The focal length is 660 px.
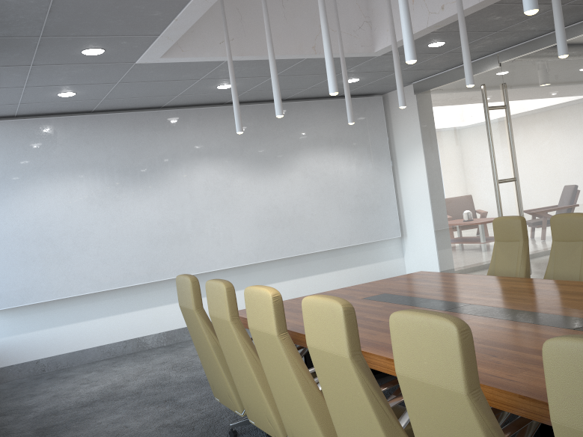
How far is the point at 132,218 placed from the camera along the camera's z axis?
9.58m

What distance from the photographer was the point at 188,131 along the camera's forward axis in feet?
32.7

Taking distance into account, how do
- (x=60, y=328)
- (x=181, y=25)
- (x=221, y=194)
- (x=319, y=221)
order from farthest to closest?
(x=319, y=221), (x=221, y=194), (x=60, y=328), (x=181, y=25)

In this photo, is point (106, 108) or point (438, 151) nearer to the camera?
point (106, 108)

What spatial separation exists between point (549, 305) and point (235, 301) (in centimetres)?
221

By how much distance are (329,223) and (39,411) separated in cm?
532

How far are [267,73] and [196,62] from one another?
4.51ft

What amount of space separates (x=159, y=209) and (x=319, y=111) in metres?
3.12

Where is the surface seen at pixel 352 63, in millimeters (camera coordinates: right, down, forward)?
(775, -1984, 8415)

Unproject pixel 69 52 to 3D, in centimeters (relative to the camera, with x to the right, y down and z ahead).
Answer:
(-204, -153, 615)

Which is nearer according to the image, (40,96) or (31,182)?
(40,96)

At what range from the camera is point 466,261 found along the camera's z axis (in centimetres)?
1020

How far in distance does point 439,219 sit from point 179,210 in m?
4.13

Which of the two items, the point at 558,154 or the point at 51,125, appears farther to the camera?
the point at 51,125

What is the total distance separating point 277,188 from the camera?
10.5m

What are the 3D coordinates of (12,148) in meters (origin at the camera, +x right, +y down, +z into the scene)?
(-3.70, -0.93, 8.94)

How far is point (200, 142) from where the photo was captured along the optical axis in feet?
32.9

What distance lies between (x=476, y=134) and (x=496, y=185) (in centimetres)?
94

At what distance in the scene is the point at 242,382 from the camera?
4.77m

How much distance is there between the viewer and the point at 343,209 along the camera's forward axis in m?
11.1

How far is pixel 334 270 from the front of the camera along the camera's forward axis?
36.6ft

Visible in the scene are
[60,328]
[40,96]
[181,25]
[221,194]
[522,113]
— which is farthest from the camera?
[221,194]

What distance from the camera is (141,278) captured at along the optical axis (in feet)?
31.5
